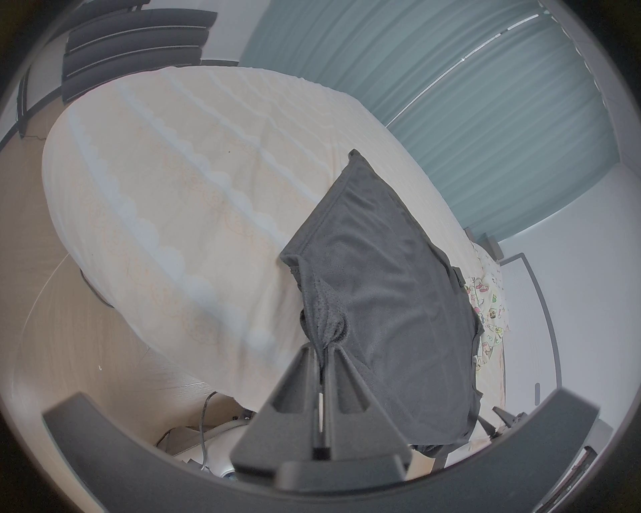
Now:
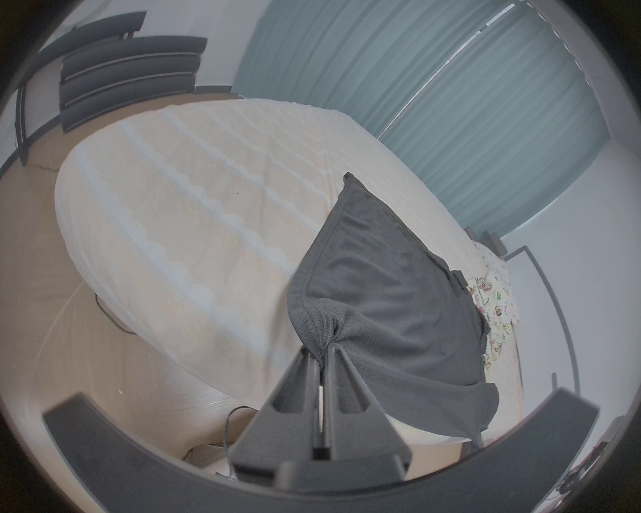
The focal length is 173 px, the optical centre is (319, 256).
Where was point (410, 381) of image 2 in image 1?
[407, 379]
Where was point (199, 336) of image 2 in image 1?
[163, 310]
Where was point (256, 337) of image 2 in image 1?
[232, 316]
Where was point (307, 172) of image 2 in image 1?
[310, 142]
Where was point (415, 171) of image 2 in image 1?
[419, 165]
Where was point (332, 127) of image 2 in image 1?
[340, 107]
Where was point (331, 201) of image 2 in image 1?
[334, 175]
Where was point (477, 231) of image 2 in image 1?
[475, 233]
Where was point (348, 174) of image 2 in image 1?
[353, 151]
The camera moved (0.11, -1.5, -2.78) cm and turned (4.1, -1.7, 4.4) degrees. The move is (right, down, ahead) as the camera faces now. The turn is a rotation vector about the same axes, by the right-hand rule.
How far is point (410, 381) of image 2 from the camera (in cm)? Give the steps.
Match in image 1: (407, 379)
Lens distortion: too large to triangulate
Estimated depth ≈ 17.7 cm
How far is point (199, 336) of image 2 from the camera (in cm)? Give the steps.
Match in image 1: (163, 310)
Lens distortion: too large to triangulate
Estimated depth ≈ 11.3 cm
